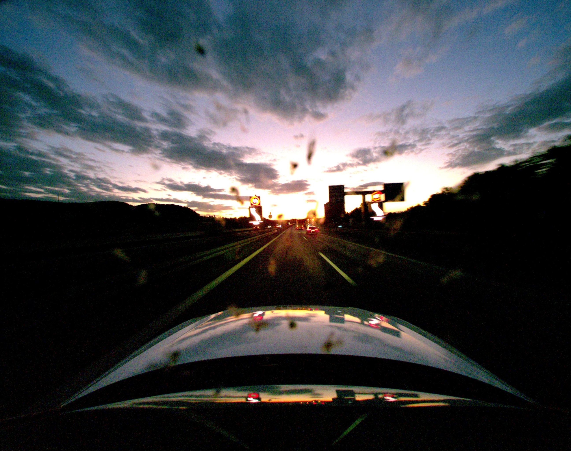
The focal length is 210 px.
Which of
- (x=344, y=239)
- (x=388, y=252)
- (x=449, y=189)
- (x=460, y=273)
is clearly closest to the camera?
(x=460, y=273)

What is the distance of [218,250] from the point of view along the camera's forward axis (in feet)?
28.4

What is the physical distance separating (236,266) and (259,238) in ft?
35.5

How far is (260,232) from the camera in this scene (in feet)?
74.6

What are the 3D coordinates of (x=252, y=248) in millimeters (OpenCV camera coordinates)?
(-2514, 1611, 14372)

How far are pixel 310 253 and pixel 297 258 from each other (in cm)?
184

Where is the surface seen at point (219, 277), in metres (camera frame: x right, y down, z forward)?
(-2.14, 1.59, 6.53)

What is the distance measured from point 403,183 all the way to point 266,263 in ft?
126

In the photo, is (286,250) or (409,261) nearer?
(409,261)

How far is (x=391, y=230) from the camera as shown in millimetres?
20631

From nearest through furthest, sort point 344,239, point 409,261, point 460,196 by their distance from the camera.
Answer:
point 409,261
point 344,239
point 460,196

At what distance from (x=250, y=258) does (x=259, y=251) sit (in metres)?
2.95

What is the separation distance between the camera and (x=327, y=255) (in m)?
10.9

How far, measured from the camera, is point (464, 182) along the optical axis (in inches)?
1811

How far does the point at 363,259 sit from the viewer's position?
9.40 m

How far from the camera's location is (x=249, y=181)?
2757 cm

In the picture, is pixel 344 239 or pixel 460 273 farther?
pixel 344 239

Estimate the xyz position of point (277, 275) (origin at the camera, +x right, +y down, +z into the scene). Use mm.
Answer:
(-367, 1559, 6530)

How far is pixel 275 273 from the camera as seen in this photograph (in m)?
6.85

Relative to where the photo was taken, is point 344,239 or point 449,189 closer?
point 344,239

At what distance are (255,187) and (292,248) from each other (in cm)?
1615

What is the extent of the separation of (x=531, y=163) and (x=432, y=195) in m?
42.3

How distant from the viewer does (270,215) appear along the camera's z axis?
3941cm
